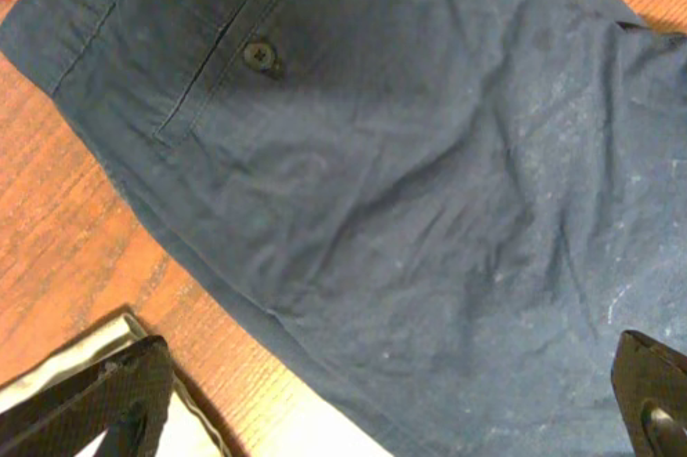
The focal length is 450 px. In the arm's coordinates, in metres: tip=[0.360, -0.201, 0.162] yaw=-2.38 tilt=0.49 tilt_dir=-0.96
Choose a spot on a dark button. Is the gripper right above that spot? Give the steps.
Dark button: at (259, 50)
Where the gripper would land: (367, 285)
Error right in the picture: about -0.059 m
Error up in the picture: about 0.125 m
Picture right, in the arm's axes = (cos(yaw), sin(yaw)) = (cos(-2.38), sin(-2.38)) = (-0.724, -0.690)
Picture up, in the arm's axes = (-sin(yaw), cos(yaw)) = (0.690, -0.724)
Move = error right * picture right + error up * picture up = -0.059 * (-0.724, -0.690) + 0.125 * (0.690, -0.724) = (0.129, -0.050) m
Goal = tip + move = (0.360, -0.201) + (0.129, -0.050) = (0.489, -0.251) m
Distance to move = sqrt(0.129^2 + (-0.050)^2) = 0.138 m
Lined up (within 0.02 m)? 0.138 >= 0.02, so no
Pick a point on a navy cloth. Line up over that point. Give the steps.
Navy cloth: at (465, 178)
Where the gripper would land: (367, 285)
Error right in the picture: about 0.053 m
Error up in the picture: about 0.059 m
Picture right, in the arm's axes = (cos(yaw), sin(yaw)) = (cos(-2.38), sin(-2.38)) = (-0.724, -0.690)
Picture up, in the arm's axes = (-sin(yaw), cos(yaw)) = (0.690, -0.724)
Move = error right * picture right + error up * picture up = 0.053 * (-0.724, -0.690) + 0.059 * (0.690, -0.724) = (0.002, -0.079) m
Goal = tip + move = (0.360, -0.201) + (0.002, -0.079) = (0.362, -0.280) m
Distance to move = sqrt(0.002^2 + (-0.079)^2) = 0.079 m
Lined up before the move (within 0.02 m)? 0.079 >= 0.02, so no
